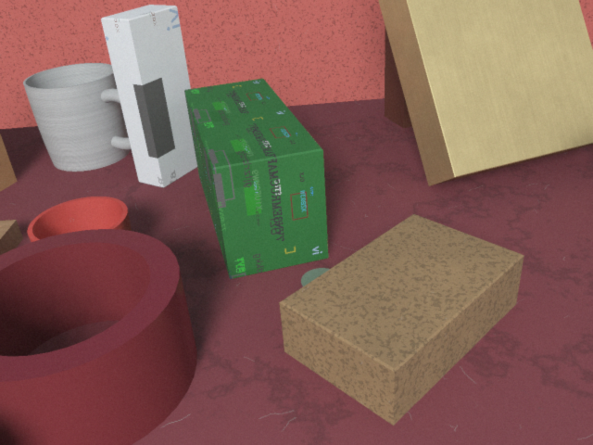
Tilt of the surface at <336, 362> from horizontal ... 90 deg
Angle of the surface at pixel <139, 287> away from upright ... 0 deg
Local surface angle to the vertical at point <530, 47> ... 34 deg
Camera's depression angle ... 30 deg
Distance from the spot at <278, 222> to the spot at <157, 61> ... 163 millimeters
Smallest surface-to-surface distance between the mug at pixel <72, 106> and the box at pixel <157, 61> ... 8 millimeters
